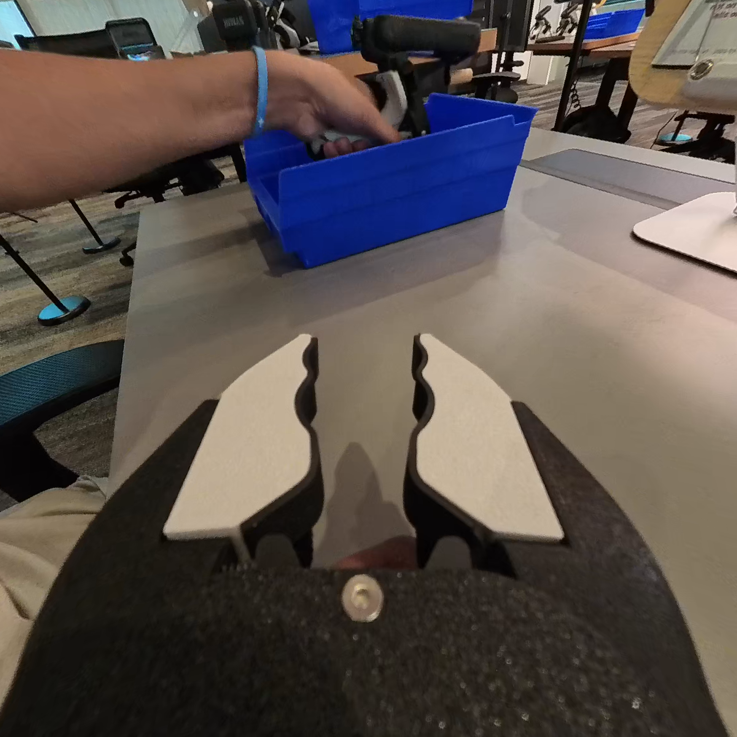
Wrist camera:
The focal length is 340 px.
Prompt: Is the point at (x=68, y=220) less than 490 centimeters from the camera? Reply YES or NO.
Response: YES

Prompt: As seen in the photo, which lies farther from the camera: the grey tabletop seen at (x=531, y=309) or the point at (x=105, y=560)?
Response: the grey tabletop seen at (x=531, y=309)

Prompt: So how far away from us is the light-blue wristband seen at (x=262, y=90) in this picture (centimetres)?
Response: 30.2 centimeters

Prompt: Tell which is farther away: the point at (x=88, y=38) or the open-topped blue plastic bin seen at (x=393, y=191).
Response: the point at (x=88, y=38)

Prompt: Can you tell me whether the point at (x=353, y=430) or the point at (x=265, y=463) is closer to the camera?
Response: the point at (x=265, y=463)

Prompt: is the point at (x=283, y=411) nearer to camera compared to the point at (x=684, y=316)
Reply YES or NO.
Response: YES

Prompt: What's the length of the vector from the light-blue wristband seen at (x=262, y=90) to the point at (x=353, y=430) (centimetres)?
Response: 31.4 centimeters

